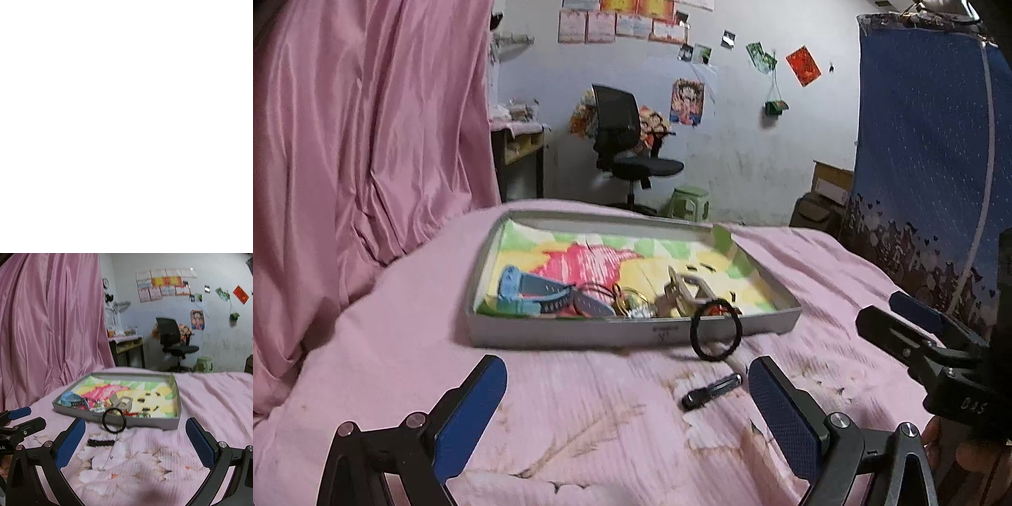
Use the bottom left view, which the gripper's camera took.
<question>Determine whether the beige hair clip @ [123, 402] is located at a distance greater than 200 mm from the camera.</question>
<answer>yep</answer>
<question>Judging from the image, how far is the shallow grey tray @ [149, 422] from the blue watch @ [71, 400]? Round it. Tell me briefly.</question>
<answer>Going straight from the shallow grey tray @ [149, 422] to the blue watch @ [71, 400] covers 24 cm.</answer>
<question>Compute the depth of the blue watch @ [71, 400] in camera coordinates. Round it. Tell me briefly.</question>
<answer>The depth of the blue watch @ [71, 400] is 34 cm.</answer>
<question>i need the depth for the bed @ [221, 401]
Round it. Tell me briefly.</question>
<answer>The bed @ [221, 401] appears at a camera distance of 26 cm.</answer>
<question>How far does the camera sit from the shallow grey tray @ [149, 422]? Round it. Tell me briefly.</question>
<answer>In this image, the depth of the shallow grey tray @ [149, 422] is roughly 23 cm.</answer>
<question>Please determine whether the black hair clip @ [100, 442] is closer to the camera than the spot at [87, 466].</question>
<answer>nope</answer>
